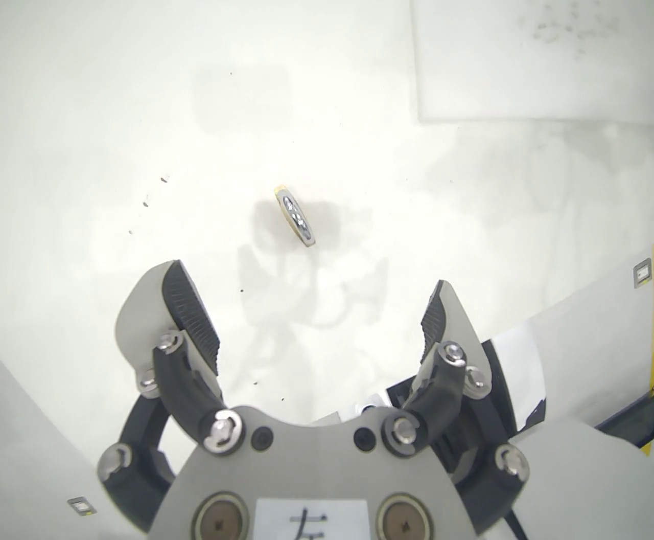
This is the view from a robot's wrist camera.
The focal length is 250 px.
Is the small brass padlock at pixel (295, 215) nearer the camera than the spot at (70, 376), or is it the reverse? the small brass padlock at pixel (295, 215)
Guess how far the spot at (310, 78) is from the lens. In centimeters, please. about 16.9 cm
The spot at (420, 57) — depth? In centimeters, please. about 17.1 cm
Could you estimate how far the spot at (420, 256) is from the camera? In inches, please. about 8.3 in
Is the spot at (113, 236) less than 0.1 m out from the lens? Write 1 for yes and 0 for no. 0
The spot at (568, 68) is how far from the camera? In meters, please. about 0.179 m
